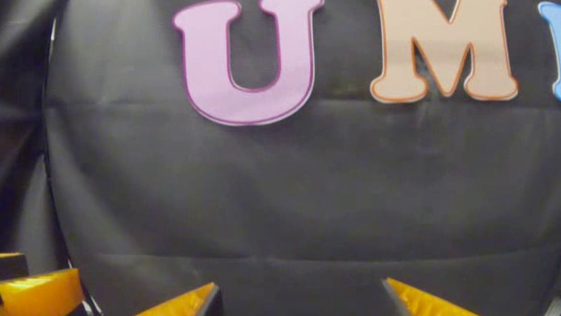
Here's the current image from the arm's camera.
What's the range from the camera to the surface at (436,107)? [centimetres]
About 51.2 centimetres.
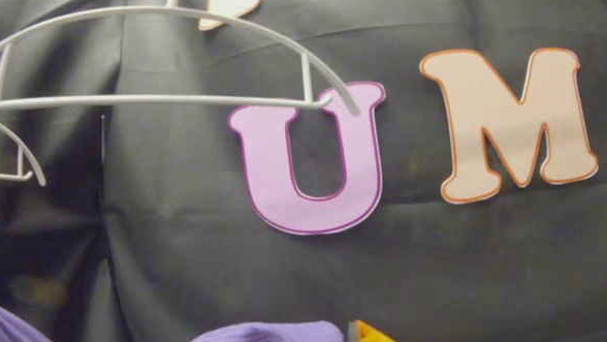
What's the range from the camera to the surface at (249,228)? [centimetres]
About 59.4 centimetres.
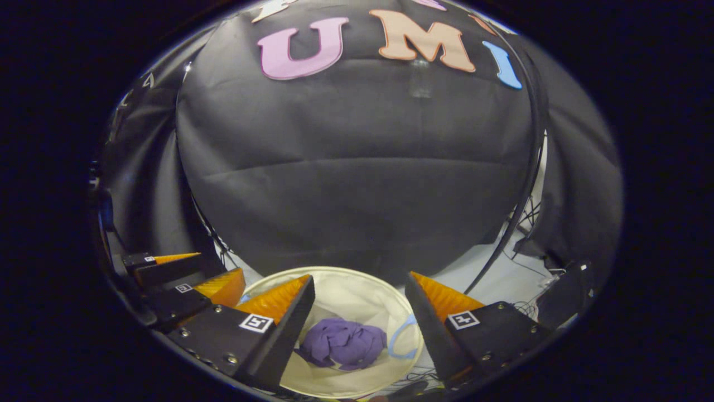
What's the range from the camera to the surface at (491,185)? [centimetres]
About 51.8 centimetres.
